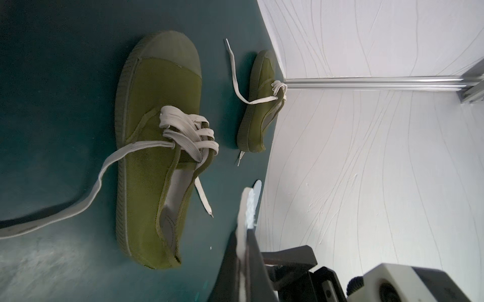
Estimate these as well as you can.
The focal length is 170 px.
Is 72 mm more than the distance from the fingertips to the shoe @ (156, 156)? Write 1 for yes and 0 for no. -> 0
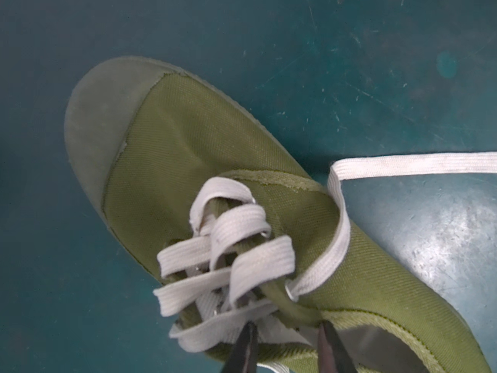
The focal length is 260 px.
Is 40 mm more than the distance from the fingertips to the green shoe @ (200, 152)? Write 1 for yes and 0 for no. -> 0
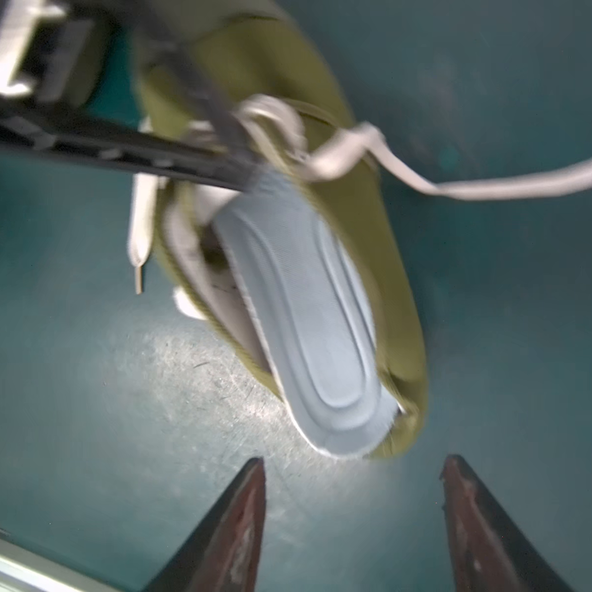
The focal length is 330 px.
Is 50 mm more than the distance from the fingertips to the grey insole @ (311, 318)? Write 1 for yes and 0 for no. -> 0
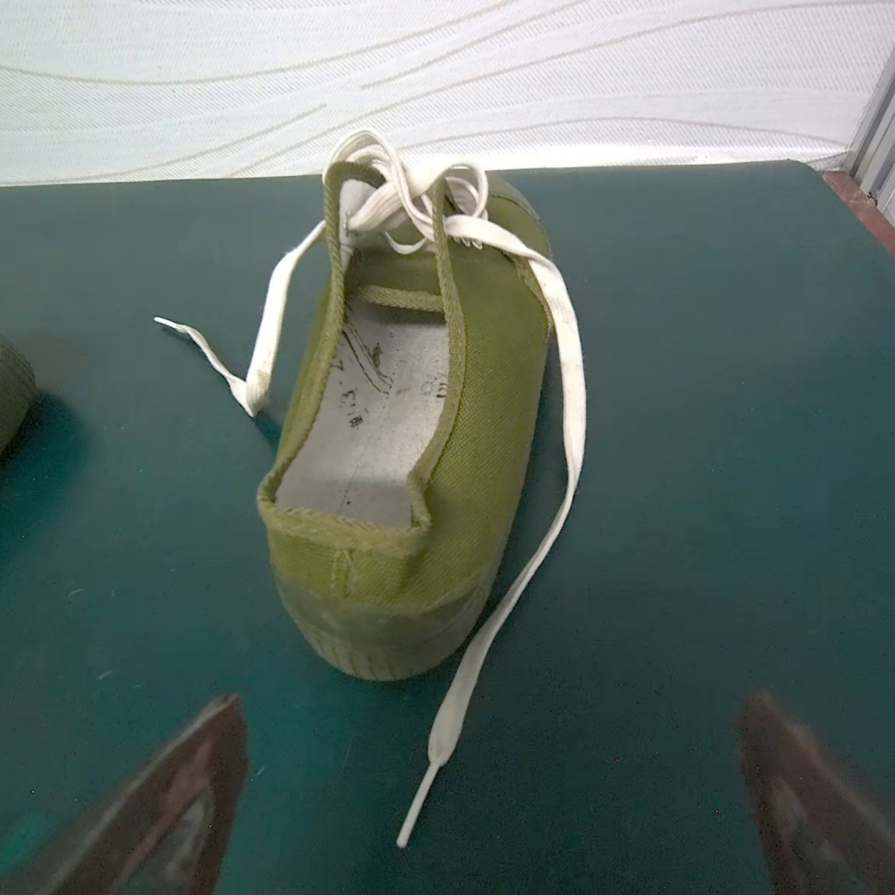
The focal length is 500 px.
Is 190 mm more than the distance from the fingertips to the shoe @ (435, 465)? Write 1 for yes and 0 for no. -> 1
